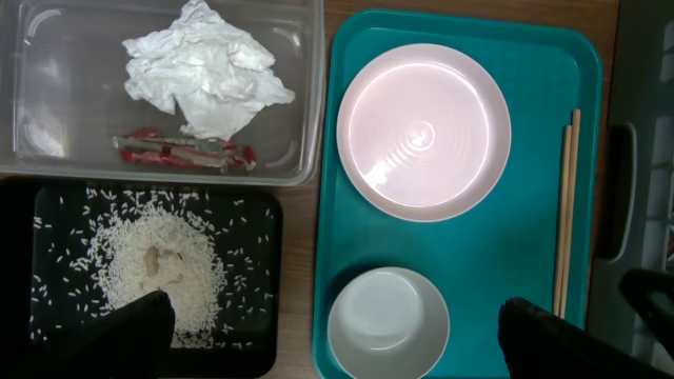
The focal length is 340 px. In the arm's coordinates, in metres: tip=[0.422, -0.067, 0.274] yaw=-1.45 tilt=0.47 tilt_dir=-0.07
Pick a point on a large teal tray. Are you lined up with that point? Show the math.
Large teal tray: pixel (482, 253)
Where the gripper would land: (312, 221)
Offset right in the picture: about 0.192 m
Offset up in the picture: about -0.035 m
Picture right, in the arm's axes = (cos(yaw), sin(yaw)) = (cos(-1.45), sin(-1.45)) = (0.121, -0.993)
Picture up, in the arm's axes = (-sin(yaw), cos(yaw)) = (0.993, 0.121)
Move = offset right * picture right + offset up * picture up = 0.192 * (0.121, -0.993) + (-0.035) * (0.993, 0.121) = (-0.012, -0.195) m
New position = tip + move = (0.422, -0.067) + (-0.012, -0.195) = (0.410, -0.262) m
Distance to move = sqrt((-0.012)^2 + (-0.195)^2) = 0.195 m
Lined up (within 0.02 m)? 0.195 >= 0.02, so no
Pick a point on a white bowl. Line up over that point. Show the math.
White bowl: pixel (390, 315)
Where the gripper would land: (312, 221)
Offset right in the picture: about 0.085 m
Offset up in the picture: about -0.102 m
Picture right, in the arm's axes = (cos(yaw), sin(yaw)) = (cos(-1.45), sin(-1.45)) = (0.121, -0.993)
Picture up, in the arm's axes = (-sin(yaw), cos(yaw)) = (0.993, 0.121)
Move = offset right * picture right + offset up * picture up = 0.085 * (0.121, -0.993) + (-0.102) * (0.993, 0.121) = (-0.091, -0.097) m
New position = tip + move = (0.422, -0.067) + (-0.091, -0.097) = (0.331, -0.164) m
Distance to move = sqrt((-0.091)^2 + (-0.097)^2) = 0.133 m
Lined up before moving (within 0.02 m)? 0.133 >= 0.02, so no
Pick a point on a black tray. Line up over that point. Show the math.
Black tray: pixel (228, 361)
Where the gripper would land: (312, 221)
Offset right in the picture: about -0.091 m
Offset up in the picture: about -0.149 m
Picture right, in the arm's axes = (cos(yaw), sin(yaw)) = (cos(-1.45), sin(-1.45)) = (0.121, -0.993)
Picture up, in the arm's axes = (-sin(yaw), cos(yaw)) = (0.993, 0.121)
Move = offset right * picture right + offset up * picture up = -0.091 * (0.121, -0.993) + (-0.149) * (0.993, 0.121) = (-0.159, 0.072) m
New position = tip + move = (0.422, -0.067) + (-0.159, 0.072) = (0.263, 0.005) m
Distance to move = sqrt((-0.159)^2 + 0.072^2) = 0.175 m
Lined up before moving (within 0.02 m)? 0.175 >= 0.02, so no
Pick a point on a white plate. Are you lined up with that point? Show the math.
White plate: pixel (424, 117)
Where the gripper would land: (312, 221)
Offset right in the picture: about 0.122 m
Offset up in the picture: about 0.116 m
Picture right, in the arm's axes = (cos(yaw), sin(yaw)) = (cos(-1.45), sin(-1.45)) = (0.121, -0.993)
Picture up, in the arm's axes = (-sin(yaw), cos(yaw)) = (0.993, 0.121)
Move = offset right * picture right + offset up * picture up = 0.122 * (0.121, -0.993) + 0.116 * (0.993, 0.121) = (0.130, -0.107) m
New position = tip + move = (0.422, -0.067) + (0.130, -0.107) = (0.552, -0.174) m
Distance to move = sqrt(0.130^2 + (-0.107)^2) = 0.168 m
Lined up (within 0.02 m)? 0.168 >= 0.02, so no
